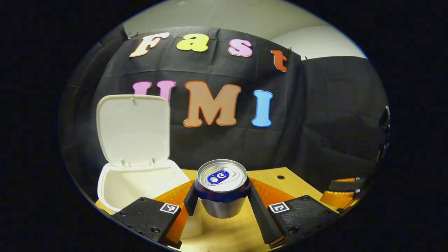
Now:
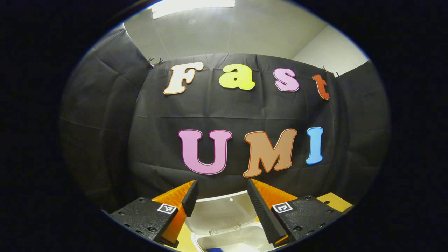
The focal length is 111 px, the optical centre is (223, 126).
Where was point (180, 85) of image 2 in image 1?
[144, 49]
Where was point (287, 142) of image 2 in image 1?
[230, 97]
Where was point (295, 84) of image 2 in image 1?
[248, 52]
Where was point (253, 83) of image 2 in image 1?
[206, 47]
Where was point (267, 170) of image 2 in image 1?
[208, 122]
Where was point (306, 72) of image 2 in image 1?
[266, 46]
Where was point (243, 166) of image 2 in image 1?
[184, 115]
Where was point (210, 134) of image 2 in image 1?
[158, 84]
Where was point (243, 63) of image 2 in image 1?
[203, 33]
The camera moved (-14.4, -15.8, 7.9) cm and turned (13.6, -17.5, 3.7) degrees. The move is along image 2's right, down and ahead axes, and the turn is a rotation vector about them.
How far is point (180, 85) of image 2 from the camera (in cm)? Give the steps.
In image 1: (144, 49)
Lens distortion: too large to triangulate
Depth by eye ≈ 65.9 cm
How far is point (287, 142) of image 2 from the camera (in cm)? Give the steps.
In image 1: (230, 97)
Lens distortion: too large to triangulate
Depth by eye ≈ 56.3 cm
